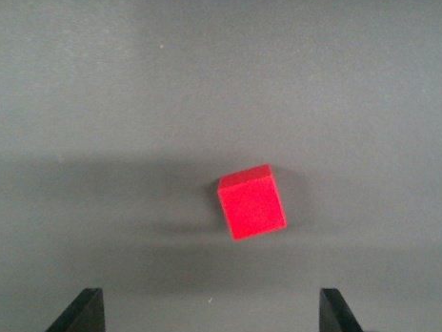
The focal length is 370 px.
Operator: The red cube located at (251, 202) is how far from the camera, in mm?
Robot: about 225 millimeters
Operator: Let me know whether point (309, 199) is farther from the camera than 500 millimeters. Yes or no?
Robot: no
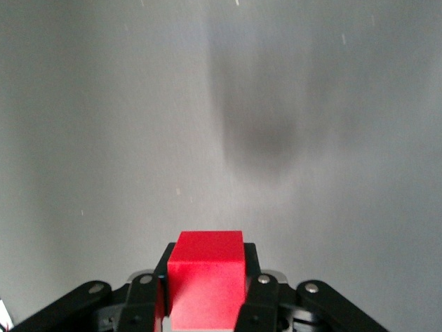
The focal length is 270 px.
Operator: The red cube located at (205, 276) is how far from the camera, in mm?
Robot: about 119 millimeters
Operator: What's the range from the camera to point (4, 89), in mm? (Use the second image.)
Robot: about 229 millimeters
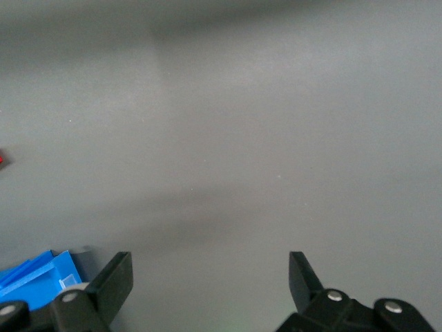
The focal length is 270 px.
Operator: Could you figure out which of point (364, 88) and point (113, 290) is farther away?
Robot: point (364, 88)
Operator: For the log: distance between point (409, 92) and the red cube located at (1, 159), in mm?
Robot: about 867 millimeters
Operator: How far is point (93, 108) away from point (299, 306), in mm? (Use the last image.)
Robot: about 555 millimeters
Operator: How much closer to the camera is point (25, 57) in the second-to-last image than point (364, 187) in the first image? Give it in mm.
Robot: 44 millimeters
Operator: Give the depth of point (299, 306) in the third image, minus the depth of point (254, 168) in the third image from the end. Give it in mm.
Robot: -128 millimeters
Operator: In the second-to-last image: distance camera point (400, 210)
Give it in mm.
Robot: about 198 millimeters
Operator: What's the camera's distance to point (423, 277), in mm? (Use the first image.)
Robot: about 269 millimeters
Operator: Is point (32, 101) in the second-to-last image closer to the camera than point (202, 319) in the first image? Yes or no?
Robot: yes
